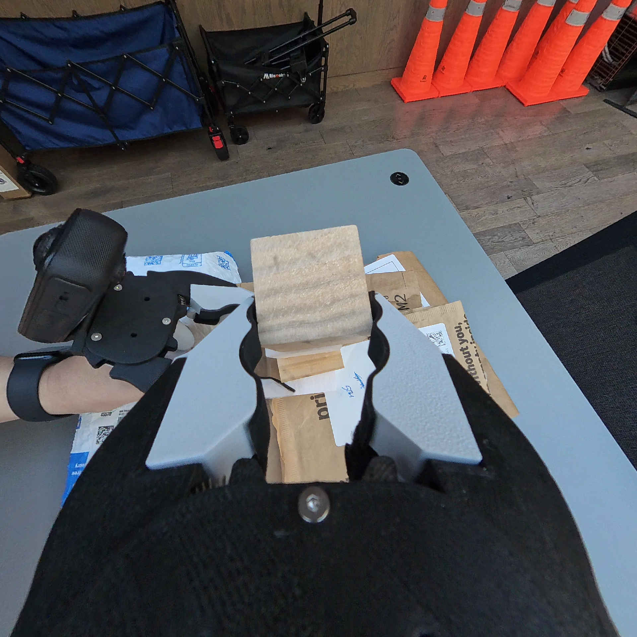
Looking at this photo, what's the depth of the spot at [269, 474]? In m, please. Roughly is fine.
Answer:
The camera is 0.3 meters from the spot at [269, 474].
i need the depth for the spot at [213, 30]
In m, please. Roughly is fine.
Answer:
I'd estimate 1.6 meters.
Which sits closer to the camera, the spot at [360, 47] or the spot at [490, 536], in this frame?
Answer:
The spot at [490, 536] sits closer.
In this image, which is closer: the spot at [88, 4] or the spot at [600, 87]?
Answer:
The spot at [88, 4], by the look of it.
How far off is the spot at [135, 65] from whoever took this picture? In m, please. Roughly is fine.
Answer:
Around 1.3 meters.
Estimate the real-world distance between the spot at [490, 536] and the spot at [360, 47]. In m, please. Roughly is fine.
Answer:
Around 2.8 meters, point to point.
